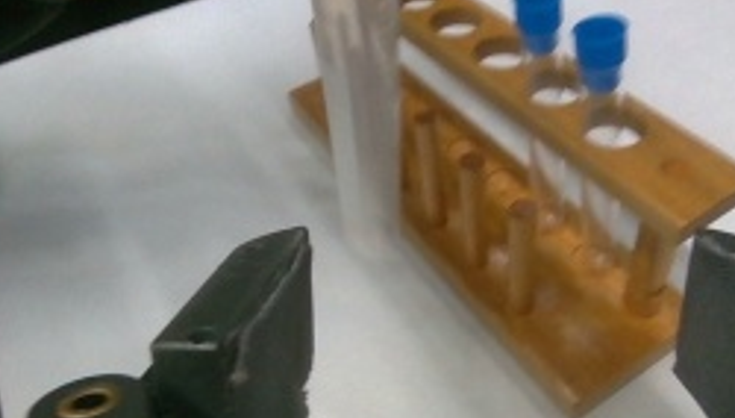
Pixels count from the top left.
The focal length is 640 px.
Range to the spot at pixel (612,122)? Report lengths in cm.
20.7 cm.

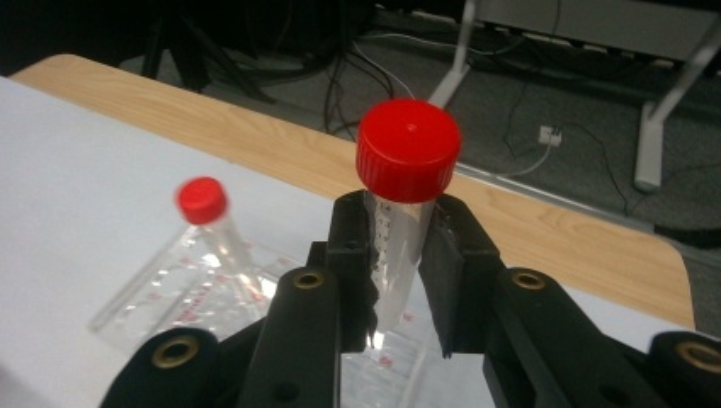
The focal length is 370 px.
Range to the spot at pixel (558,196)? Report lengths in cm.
117.0 cm.

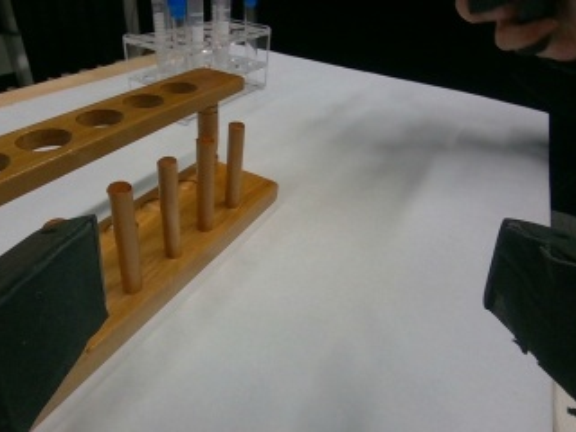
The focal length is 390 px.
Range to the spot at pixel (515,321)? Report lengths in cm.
8.3 cm.

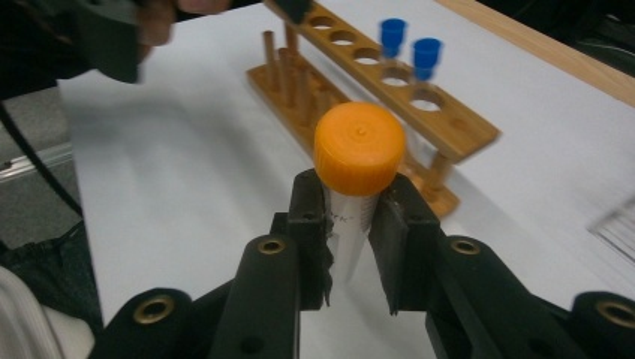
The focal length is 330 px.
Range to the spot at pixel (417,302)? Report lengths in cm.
8.1 cm.

